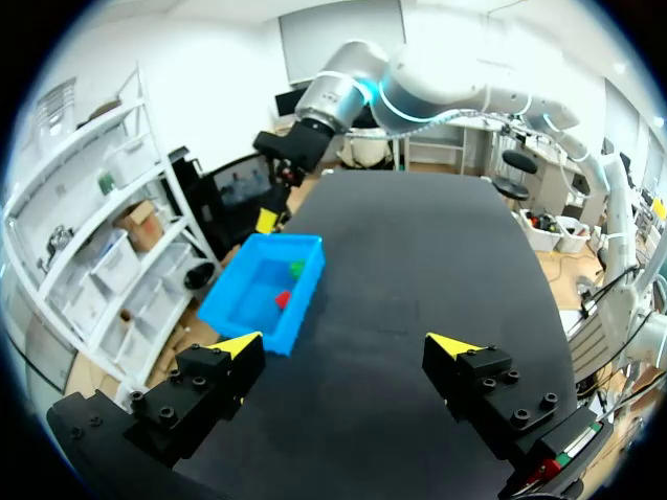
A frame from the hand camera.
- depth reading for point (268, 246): 0.477m.
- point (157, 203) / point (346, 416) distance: 1.819m.
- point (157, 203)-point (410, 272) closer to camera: Point (410, 272).
